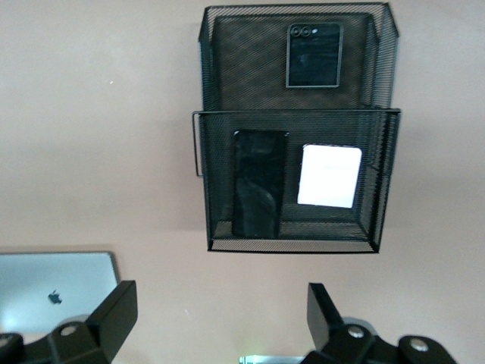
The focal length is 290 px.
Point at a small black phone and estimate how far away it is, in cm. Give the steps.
Location: (314, 48)
Endpoints: (286, 54), (341, 54)
Span in the image = 341 − 286 = 55 px
Actual span ≈ 7.4 cm
Depth = focal length × actual span / span in the image = 290 × 7.4 / 55 = 39.0 cm
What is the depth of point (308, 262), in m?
0.598
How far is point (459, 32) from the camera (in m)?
0.451
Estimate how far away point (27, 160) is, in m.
0.560
